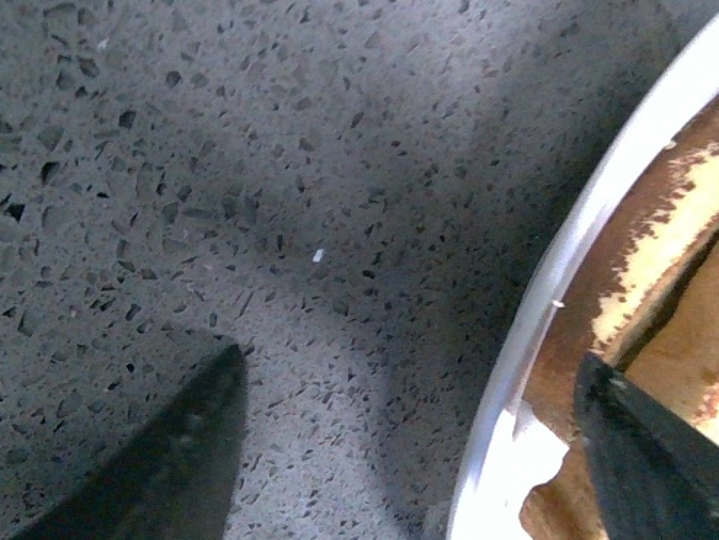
What's the as-the-crow-flies distance from point (510, 498) to point (392, 262)? In m, please. about 0.067 m
Find the real distance, not the image one, between point (415, 5) and point (175, 475). In m, please. about 0.077 m
whats closer to the camera point (610, 3) or point (175, 475) point (175, 475)
Given 0.2 m, is point (510, 498) nearer the camera than that? yes
Let me know the depth of point (392, 262). In m, please. about 0.109 m
From the camera, how far is point (243, 124)? In m, please. about 0.081 m
What's the length of the vector from point (572, 242) to point (610, 3)? In m, please. about 0.055 m
Find the distance between point (572, 242) and the camera. In m, please. about 0.098 m
